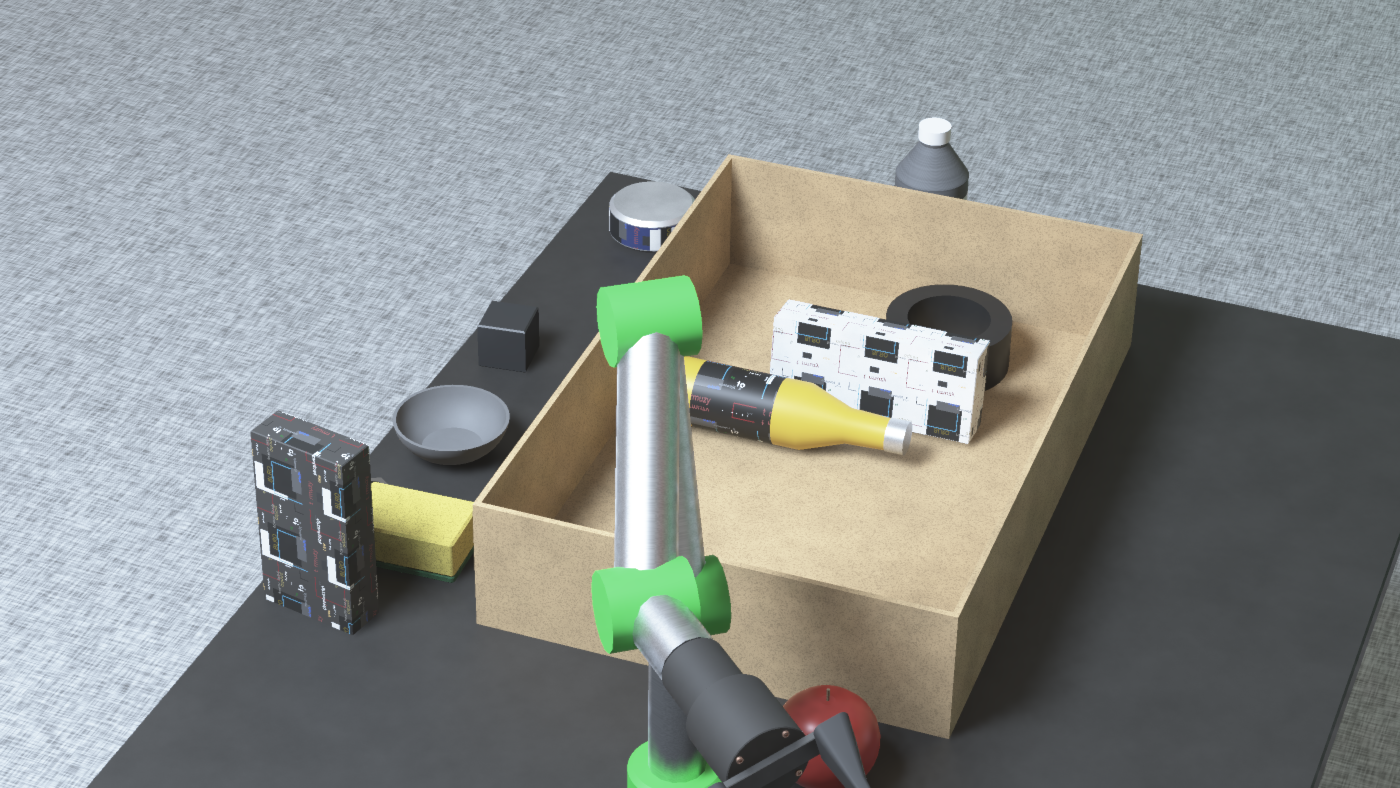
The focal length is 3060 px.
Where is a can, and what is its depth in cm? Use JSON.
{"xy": [647, 214], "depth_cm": 296.1}
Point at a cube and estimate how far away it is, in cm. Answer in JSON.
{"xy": [508, 336], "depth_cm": 277.5}
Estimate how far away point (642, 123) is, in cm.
442.5
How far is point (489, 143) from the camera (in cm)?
437.1
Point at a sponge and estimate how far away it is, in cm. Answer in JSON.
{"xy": [421, 532], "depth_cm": 252.4}
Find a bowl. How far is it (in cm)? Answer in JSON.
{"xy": [451, 423], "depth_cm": 271.5}
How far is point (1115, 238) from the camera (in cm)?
278.4
